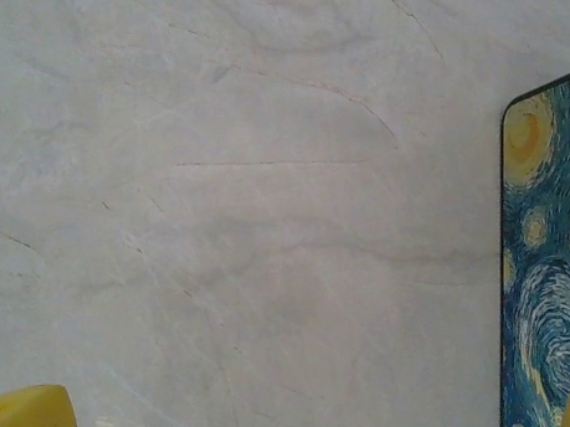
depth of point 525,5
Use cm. 28.0 cm
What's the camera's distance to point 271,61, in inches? 10.3 in
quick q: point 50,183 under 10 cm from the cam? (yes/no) No
